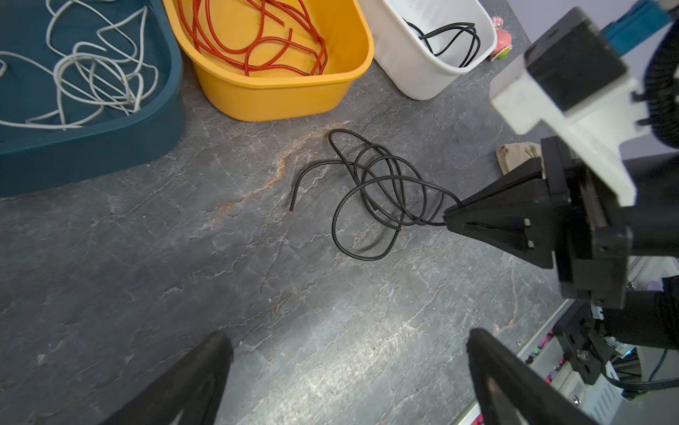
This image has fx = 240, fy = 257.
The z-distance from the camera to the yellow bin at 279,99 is 20.0 centimeters.
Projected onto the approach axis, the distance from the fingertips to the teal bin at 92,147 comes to 7.8 centimeters.
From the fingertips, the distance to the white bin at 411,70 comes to 28.7 centimeters.
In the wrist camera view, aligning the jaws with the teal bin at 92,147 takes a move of 14.3 centimeters to the left and 5.6 centimeters up.
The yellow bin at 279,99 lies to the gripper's left.
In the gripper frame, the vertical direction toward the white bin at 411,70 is up.
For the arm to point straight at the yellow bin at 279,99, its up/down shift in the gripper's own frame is 7.5 centimeters up.
